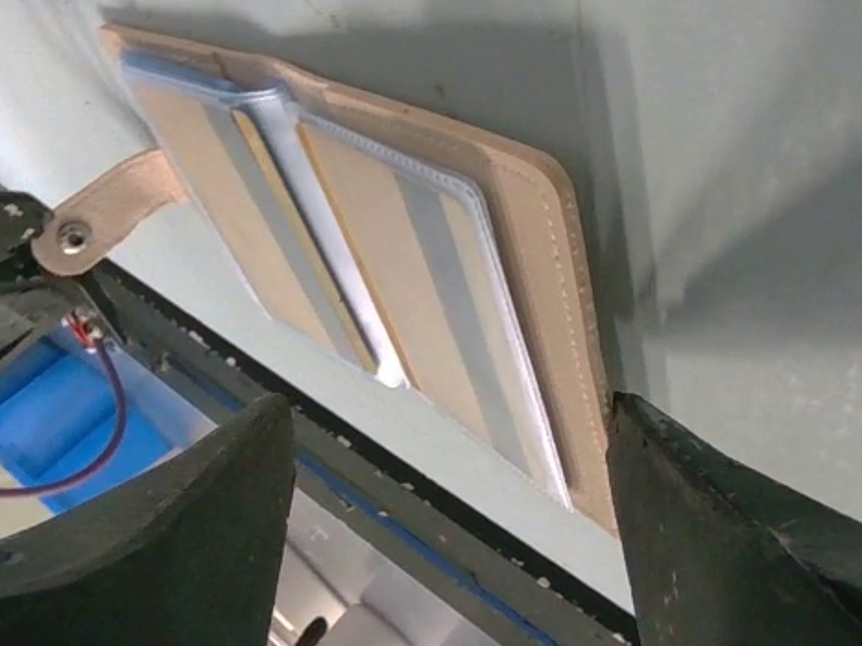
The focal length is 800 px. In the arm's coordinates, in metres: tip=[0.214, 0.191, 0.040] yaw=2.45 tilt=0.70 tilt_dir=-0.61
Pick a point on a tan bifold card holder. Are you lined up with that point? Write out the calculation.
Tan bifold card holder: at (427, 277)
Where the gripper would land if it went straight down: (510, 343)
Error right in the image ≈ -0.022 m
Error up in the image ≈ 0.001 m
Image right, in the arm's axes = (cos(yaw), sin(yaw)) = (cos(2.45), sin(2.45)) = (-0.770, 0.638)
Image up, in the arm's axes = (-sin(yaw), cos(yaw)) = (-0.638, -0.770)
Move = error right · image right + error up · image up = -0.022 · (-0.770, 0.638) + 0.001 · (-0.638, -0.770) = (0.016, -0.015) m
Goal = tip + move = (0.214, 0.191) + (0.016, -0.015) = (0.230, 0.176) m
Length of the move = √(0.016² + (-0.015)²) = 0.022 m
Lined up (within 0.02 m)? 0.022 ≥ 0.02, so no
